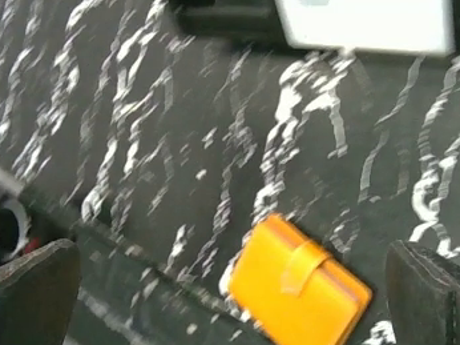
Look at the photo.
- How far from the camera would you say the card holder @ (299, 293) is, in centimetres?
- 38.3 centimetres
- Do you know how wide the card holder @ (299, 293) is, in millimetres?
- 104 millimetres
